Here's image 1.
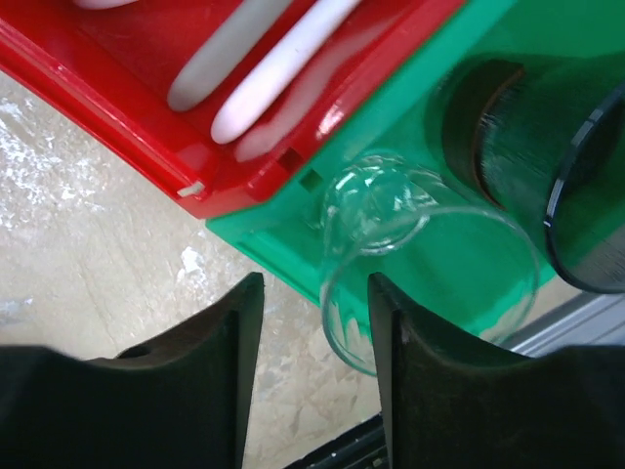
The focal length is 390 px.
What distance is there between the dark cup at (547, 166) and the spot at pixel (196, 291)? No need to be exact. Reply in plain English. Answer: distance from the dark cup at (547, 166) to the spot at pixel (196, 291) is roughly 19 centimetres
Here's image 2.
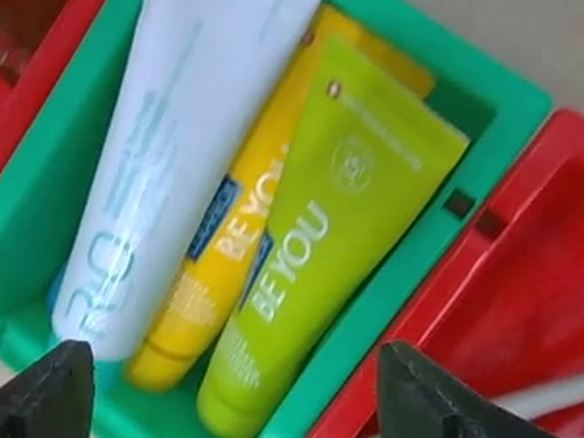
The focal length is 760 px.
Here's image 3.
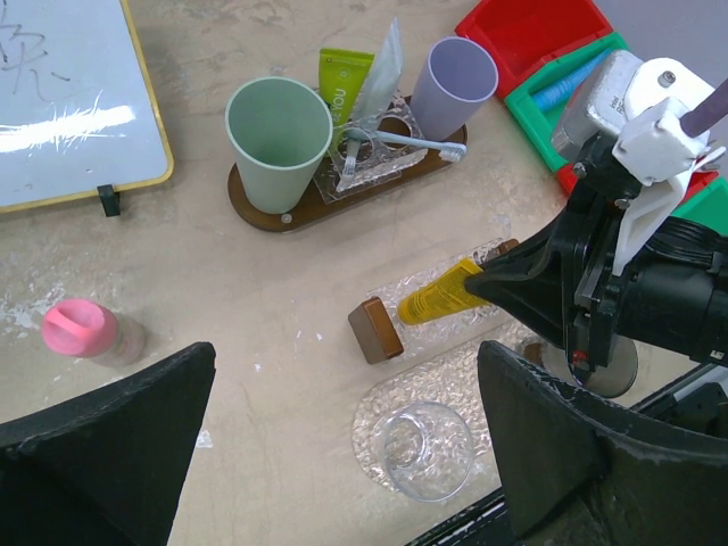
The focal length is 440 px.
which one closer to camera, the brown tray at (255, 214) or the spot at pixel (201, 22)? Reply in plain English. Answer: In this photo, of the brown tray at (255, 214) and the spot at pixel (201, 22), the one closer to the camera is the brown tray at (255, 214).
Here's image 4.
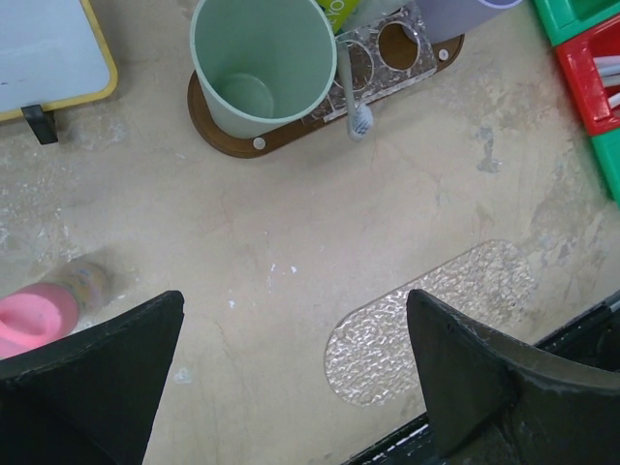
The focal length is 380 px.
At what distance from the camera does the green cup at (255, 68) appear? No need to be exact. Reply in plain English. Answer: The green cup at (255, 68) appears at a camera distance of 33 centimetres.
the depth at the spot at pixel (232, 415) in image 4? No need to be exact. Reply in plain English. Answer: The camera depth at the spot at pixel (232, 415) in image 4 is 39 centimetres.
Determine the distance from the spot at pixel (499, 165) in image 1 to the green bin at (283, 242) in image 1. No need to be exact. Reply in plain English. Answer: The actual distance between the spot at pixel (499, 165) in image 1 and the green bin at (283, 242) in image 1 is close to 10 centimetres.
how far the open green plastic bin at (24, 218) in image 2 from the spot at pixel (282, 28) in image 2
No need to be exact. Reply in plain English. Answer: The estimated distance from the spot at pixel (282, 28) in image 2 to the open green plastic bin at (24, 218) in image 2 is 10 centimetres.
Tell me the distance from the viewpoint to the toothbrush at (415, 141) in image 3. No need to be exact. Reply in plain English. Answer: The toothbrush at (415, 141) in image 3 has a depth from the camera of 43 centimetres.
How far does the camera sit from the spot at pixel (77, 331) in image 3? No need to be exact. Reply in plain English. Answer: The z-distance from the camera to the spot at pixel (77, 331) in image 3 is 31 centimetres.
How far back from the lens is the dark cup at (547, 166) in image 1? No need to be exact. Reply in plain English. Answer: Seen from the camera, the dark cup at (547, 166) in image 1 lies at a depth of 11 centimetres.
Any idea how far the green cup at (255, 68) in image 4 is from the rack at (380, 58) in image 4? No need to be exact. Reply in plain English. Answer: Going straight from the green cup at (255, 68) in image 4 to the rack at (380, 58) in image 4 covers 11 centimetres.
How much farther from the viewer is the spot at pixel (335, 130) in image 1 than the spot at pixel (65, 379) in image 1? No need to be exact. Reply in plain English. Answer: The additional distance from the camera to the spot at pixel (335, 130) in image 1, beyond the spot at pixel (65, 379) in image 1, is 9 centimetres.
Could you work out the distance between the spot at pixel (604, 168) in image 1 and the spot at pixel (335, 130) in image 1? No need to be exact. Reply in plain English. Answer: distance from the spot at pixel (604, 168) in image 1 to the spot at pixel (335, 130) in image 1 is roughly 13 centimetres
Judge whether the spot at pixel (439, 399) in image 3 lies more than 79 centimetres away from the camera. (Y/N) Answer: N
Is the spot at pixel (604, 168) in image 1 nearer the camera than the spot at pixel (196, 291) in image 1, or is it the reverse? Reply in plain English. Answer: Weighing the spot at pixel (604, 168) in image 1 against the spot at pixel (196, 291) in image 1 for camera distance, the nearer is the spot at pixel (604, 168) in image 1.
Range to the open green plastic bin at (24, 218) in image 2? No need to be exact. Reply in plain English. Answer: The camera depth at the open green plastic bin at (24, 218) in image 2 is 23 centimetres.
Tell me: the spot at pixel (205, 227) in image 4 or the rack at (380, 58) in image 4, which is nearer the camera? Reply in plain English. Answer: In the comparison between the spot at pixel (205, 227) in image 4 and the rack at (380, 58) in image 4, the closer to the camera is the rack at (380, 58) in image 4.
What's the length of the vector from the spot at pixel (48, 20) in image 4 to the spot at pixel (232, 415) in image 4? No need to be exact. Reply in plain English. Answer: The distance of the spot at pixel (48, 20) in image 4 from the spot at pixel (232, 415) in image 4 is about 38 centimetres.
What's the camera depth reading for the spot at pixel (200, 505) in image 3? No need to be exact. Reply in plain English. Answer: The depth of the spot at pixel (200, 505) in image 3 is 41 centimetres.
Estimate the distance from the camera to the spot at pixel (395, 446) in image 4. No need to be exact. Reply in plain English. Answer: The spot at pixel (395, 446) in image 4 has a depth from the camera of 44 centimetres.
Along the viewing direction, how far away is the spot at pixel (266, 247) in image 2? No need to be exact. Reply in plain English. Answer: Looking through the camera, the spot at pixel (266, 247) in image 2 is about 22 centimetres away.
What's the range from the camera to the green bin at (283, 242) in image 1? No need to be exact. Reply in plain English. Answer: The distance between the lens and the green bin at (283, 242) in image 1 is 18 centimetres.
